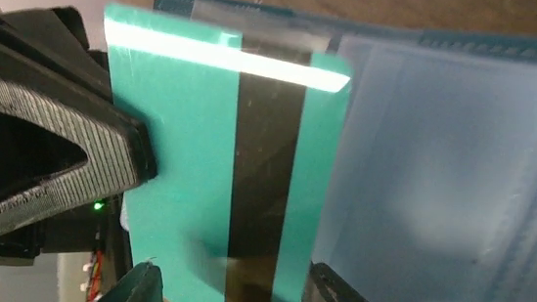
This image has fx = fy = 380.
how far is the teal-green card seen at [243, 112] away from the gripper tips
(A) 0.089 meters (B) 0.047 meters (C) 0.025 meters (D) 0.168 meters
(B) 0.047 meters
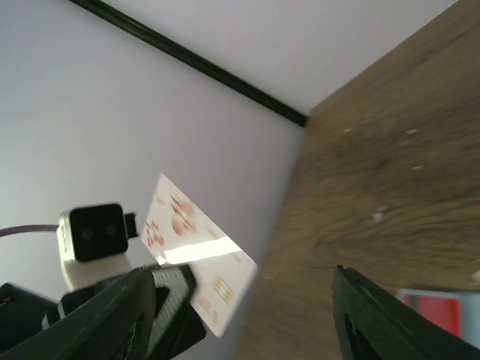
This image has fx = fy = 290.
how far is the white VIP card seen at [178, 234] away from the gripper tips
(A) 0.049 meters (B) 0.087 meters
(B) 0.087 meters
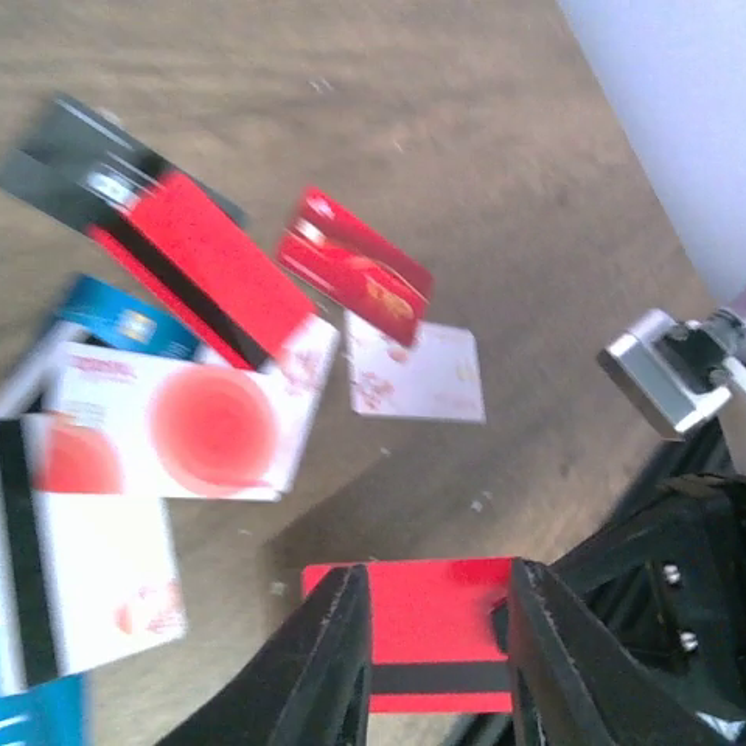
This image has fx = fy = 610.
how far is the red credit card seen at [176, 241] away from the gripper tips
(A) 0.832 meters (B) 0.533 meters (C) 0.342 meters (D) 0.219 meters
(D) 0.219 meters
